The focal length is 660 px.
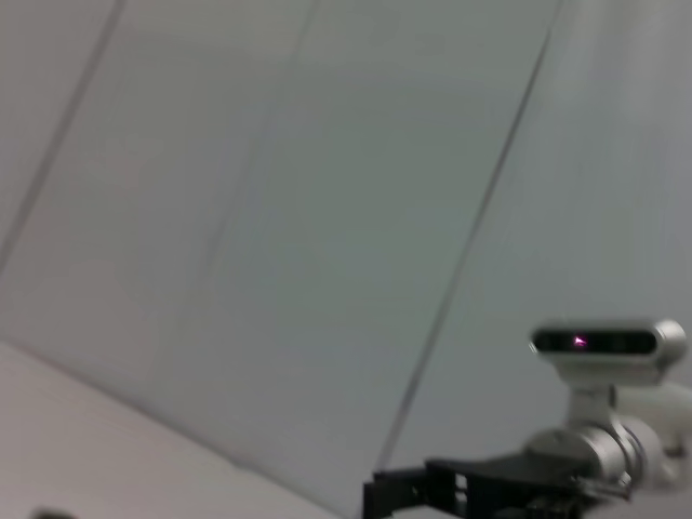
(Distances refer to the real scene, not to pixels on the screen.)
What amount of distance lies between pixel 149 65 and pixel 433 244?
2.024 ft

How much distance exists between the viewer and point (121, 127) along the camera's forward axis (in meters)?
1.15

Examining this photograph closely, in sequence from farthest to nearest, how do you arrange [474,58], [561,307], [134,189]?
[134,189] → [474,58] → [561,307]

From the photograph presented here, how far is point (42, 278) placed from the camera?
3.705 feet

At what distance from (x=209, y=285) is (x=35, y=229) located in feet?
1.20

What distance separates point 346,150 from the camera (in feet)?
3.28

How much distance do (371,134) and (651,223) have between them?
0.41 m

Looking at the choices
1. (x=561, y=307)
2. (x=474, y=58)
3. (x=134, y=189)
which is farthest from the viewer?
(x=134, y=189)

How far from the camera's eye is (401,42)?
39.99 inches

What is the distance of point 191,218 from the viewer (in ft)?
3.48

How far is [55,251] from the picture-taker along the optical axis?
1.13 m

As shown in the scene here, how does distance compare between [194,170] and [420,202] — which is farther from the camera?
[194,170]

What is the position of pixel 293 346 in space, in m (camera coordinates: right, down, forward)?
(-0.065, 0.119, 0.950)

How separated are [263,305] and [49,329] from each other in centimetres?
39.0

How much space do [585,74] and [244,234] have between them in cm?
53.8

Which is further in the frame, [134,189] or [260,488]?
[134,189]

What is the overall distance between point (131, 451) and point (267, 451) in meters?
0.21

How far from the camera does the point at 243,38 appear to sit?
1116 millimetres

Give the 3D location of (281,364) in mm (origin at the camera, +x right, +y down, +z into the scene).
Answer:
(-82, 146, 950)

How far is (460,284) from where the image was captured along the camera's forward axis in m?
0.88

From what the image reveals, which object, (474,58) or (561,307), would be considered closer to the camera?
(561,307)

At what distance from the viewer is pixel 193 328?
101.5 centimetres

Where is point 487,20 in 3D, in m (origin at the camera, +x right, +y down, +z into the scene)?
(0.218, -0.359, 0.976)
